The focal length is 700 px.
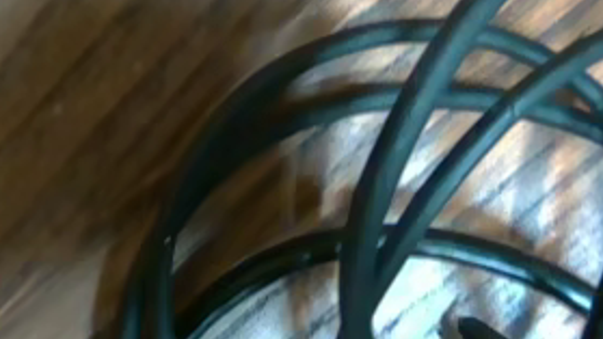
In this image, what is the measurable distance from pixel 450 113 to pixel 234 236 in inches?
1.51

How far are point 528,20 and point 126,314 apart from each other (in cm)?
7.5

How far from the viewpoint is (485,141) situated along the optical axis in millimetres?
109

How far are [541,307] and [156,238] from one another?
0.067 metres

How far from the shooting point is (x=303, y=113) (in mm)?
104

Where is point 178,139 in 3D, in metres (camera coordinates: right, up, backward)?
(-0.018, 0.004, -0.102)

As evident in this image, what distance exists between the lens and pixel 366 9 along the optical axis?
103mm

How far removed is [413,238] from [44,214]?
5.5cm

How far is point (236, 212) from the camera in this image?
108mm

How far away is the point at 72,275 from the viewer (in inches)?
4.11

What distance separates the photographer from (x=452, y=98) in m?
0.109

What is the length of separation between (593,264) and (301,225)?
0.169ft

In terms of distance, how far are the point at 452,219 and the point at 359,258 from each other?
0.026 metres

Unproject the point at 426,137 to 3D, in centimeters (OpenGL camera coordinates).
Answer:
(1.9, 0.5, -11.2)

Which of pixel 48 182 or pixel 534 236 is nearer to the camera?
pixel 48 182

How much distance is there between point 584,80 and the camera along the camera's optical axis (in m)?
0.112

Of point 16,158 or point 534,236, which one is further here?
point 534,236

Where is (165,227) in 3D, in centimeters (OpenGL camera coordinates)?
(-2.0, -0.8, -10.2)

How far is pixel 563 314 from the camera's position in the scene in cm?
12.8

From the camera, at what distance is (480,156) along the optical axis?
0.110m

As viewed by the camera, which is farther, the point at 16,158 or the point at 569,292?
the point at 569,292
